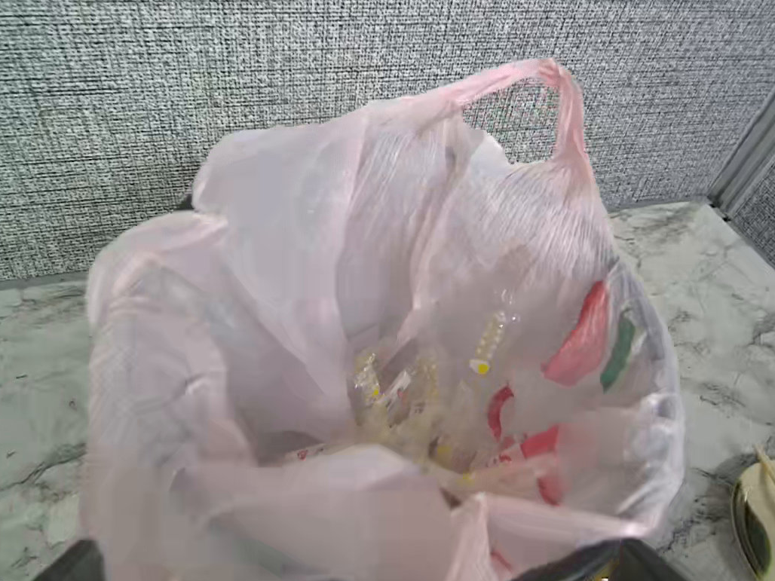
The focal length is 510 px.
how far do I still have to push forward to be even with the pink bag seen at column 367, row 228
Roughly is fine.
The pink bag seen at column 367, row 228: 23 cm.
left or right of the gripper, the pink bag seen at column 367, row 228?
Hmm, right.
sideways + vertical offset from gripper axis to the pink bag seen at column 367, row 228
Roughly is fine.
It's 1 cm right and 3 cm down.
